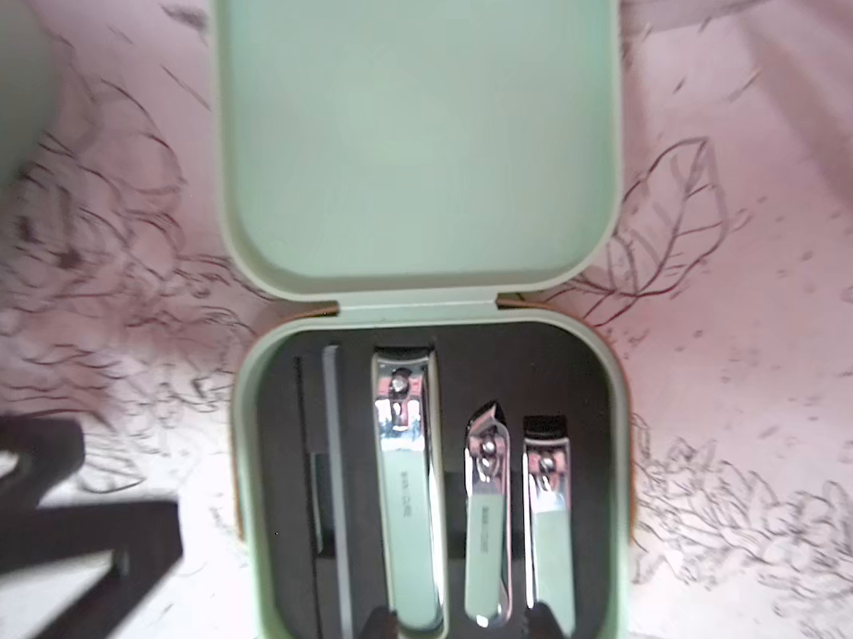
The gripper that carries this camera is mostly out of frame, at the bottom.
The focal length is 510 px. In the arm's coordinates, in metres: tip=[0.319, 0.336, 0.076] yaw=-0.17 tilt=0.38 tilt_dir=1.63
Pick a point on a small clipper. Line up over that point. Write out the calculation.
Small clipper: at (412, 504)
Spot straight below the gripper: (478, 516)
Error right in the image: about -0.020 m
Error up in the image: about 0.002 m
Image right, in the arm's axes = (cos(yaw), sin(yaw)) = (cos(-0.17), sin(-0.17)) = (0.986, -0.169)
Image up, in the arm's axes = (-sin(yaw), cos(yaw)) = (0.169, 0.986)
Move = error right * image right + error up * image up = -0.020 * (0.986, -0.169) + 0.002 * (0.169, 0.986) = (-0.019, 0.005) m
Target = tip + move = (0.319, 0.336) + (-0.019, 0.005) = (0.300, 0.341) m
Distance to move = sqrt((-0.019)^2 + 0.005^2) = 0.01965 m
Lined up already (within 0.02 m)? 0.01965 < 0.02, so yes
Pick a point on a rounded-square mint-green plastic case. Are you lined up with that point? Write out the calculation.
Rounded-square mint-green plastic case: at (417, 22)
Spot straight below the gripper: (478, 516)
Error right in the image: about -0.020 m
Error up in the image: about 0.128 m
Image right, in the arm's axes = (cos(yaw), sin(yaw)) = (cos(-0.17), sin(-0.17)) = (0.986, -0.169)
Image up, in the arm's axes = (-sin(yaw), cos(yaw)) = (0.169, 0.986)
Move = error right * image right + error up * image up = -0.020 * (0.986, -0.169) + 0.128 * (0.169, 0.986) = (0.002, 0.130) m
Target = tip + move = (0.319, 0.336) + (0.002, 0.130) = (0.321, 0.466) m
Distance to move = sqrt(0.002^2 + 0.130^2) = 0.130 m
Lined up (within 0.02 m)? 0.130 >= 0.02, so no
